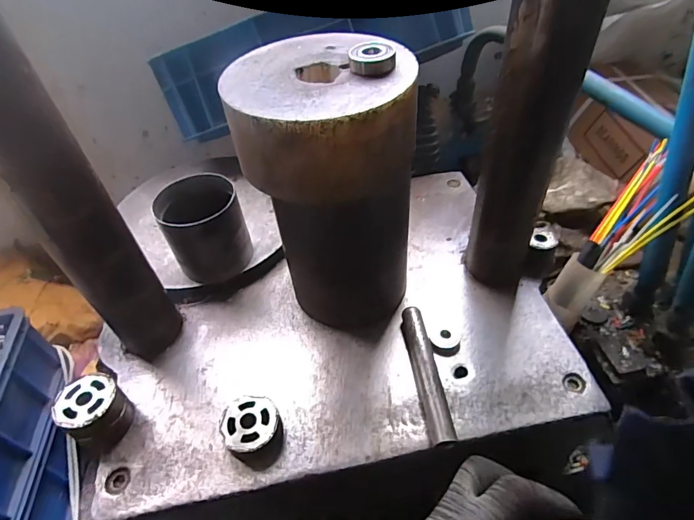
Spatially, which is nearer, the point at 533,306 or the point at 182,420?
the point at 182,420

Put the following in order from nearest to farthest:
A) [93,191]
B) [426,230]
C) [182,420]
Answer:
1. [93,191]
2. [182,420]
3. [426,230]

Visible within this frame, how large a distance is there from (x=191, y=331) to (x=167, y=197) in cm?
15.2

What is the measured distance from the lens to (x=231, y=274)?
50.4cm

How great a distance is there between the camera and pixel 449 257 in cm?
52.2

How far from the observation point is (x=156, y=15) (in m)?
0.775

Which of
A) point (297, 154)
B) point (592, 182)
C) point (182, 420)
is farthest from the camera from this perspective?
point (592, 182)

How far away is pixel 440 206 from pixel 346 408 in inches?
12.19

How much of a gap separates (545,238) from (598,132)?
525 millimetres

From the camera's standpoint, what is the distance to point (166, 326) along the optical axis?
461mm

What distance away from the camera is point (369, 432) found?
0.386 metres

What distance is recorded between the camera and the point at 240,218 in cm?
47.4

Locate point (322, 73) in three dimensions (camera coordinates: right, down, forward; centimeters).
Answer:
(-1.9, -14.6, 33.8)

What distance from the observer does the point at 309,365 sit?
0.437m

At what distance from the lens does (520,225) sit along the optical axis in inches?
17.21

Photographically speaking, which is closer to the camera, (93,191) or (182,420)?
(93,191)

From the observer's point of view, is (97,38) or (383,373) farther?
(97,38)

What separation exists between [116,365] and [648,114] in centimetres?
65.4

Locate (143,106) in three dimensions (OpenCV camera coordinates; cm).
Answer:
(-41.7, -31.5, 88.2)

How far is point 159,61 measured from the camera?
55.8 cm

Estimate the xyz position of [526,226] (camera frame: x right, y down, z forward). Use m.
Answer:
(0.182, -0.034, 0.439)

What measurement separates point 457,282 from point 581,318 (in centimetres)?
17.5

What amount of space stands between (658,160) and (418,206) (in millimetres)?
273
